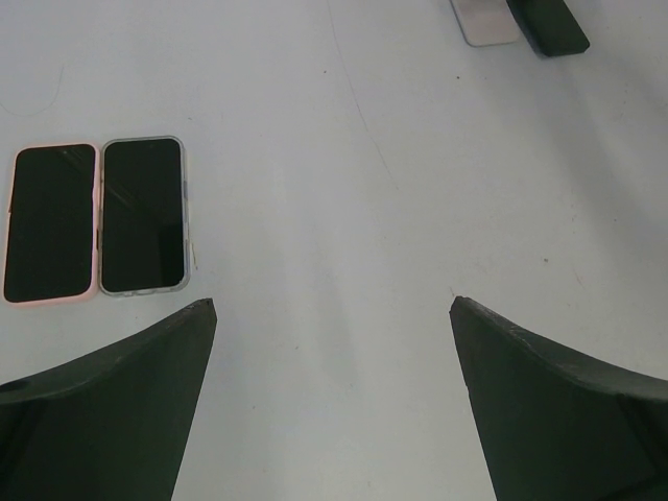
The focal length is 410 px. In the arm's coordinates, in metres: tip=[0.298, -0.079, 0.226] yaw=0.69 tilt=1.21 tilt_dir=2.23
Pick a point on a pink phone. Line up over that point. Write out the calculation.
Pink phone: pixel (54, 197)
Spot straight below the gripper: (315, 353)
Error right in the picture ≈ -0.234 m
Error up in the picture ≈ 0.132 m
Picture right, in the arm's axes = (cos(yaw), sin(yaw)) = (cos(0.69), sin(0.69)) = (0.771, 0.637)
Picture up, in the arm's axes = (-sin(yaw), cos(yaw)) = (-0.637, 0.771)
Move = error right * picture right + error up * picture up = -0.234 * (0.771, 0.637) + 0.132 * (-0.637, 0.771) = (-0.264, -0.047) m
Target = tip + move = (0.298, -0.079) + (-0.264, -0.047) = (0.034, -0.126) m
Distance to move = sqrt((-0.264)^2 + (-0.047)^2) = 0.268 m
Lined up before moving (within 0.02 m)? 0.268 >= 0.02, so no
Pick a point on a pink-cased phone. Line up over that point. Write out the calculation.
Pink-cased phone: pixel (91, 291)
Spot straight below the gripper: (315, 353)
Error right in the picture ≈ -0.189 m
Error up in the picture ≈ 0.049 m
Picture right, in the arm's axes = (cos(yaw), sin(yaw)) = (cos(0.69), sin(0.69)) = (0.771, 0.637)
Picture up, in the arm's axes = (-sin(yaw), cos(yaw)) = (-0.637, 0.771)
Move = error right * picture right + error up * picture up = -0.189 * (0.771, 0.637) + 0.049 * (-0.637, 0.771) = (-0.177, -0.083) m
Target = tip + move = (0.298, -0.079) + (-0.177, -0.083) = (0.121, -0.162) m
Distance to move = sqrt((-0.177)^2 + (-0.083)^2) = 0.195 m
Lined up before moving (within 0.02 m)? 0.195 >= 0.02, so no
